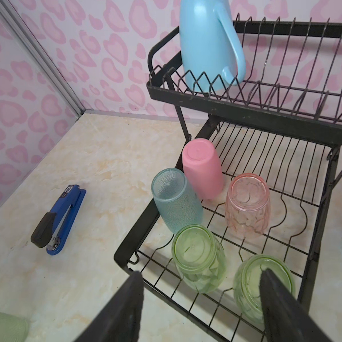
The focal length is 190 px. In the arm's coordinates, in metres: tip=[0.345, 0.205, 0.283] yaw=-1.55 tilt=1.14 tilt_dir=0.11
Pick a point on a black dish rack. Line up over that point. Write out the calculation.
Black dish rack: at (268, 116)
Where the gripper would land: (228, 315)
Offset right in the image ≈ 0.067 m
Offset up in the image ≈ 0.141 m
Image right, in the arm's axes = (cos(yaw), sin(yaw)) = (cos(-1.55), sin(-1.55)) = (0.021, -1.000)
Image up, in the arm's axes = (-sin(yaw), cos(yaw)) = (1.000, 0.021)
Move = offset right × image right + offset up × image up = 0.067 × (0.021, -1.000) + 0.141 × (1.000, 0.021) = (0.142, -0.064) m
Goal = tip + move = (0.345, 0.205) + (0.142, -0.064) = (0.487, 0.141) m
Length of the move = √(0.142² + (-0.064)²) = 0.156 m
Lined up to begin with (within 0.02 m)? 0.156 ≥ 0.02, so no
